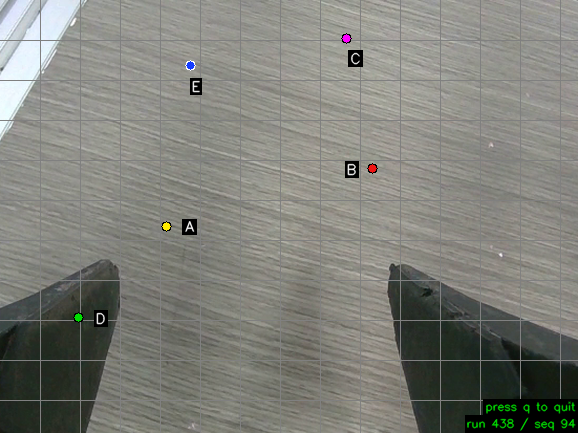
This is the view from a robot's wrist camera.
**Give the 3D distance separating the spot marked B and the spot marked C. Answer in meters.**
Measured in 3D, the distance from the spot marked B to the spot marked C is 0.097 meters.

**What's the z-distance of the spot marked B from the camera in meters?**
The distance from the camera to the spot marked B is 0.267 meters.

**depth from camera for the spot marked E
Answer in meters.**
The distance from the camera to the spot marked E comes out to 0.274 meters.

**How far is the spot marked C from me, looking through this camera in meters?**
Relative to the camera, the spot marked C sits at a depth of 0.303 meters.

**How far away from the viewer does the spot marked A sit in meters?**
The estimated depth of the spot marked A from the camera is 0.232 meters.

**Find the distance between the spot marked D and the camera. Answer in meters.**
The camera is separated from the spot marked D by 0.112 meters.

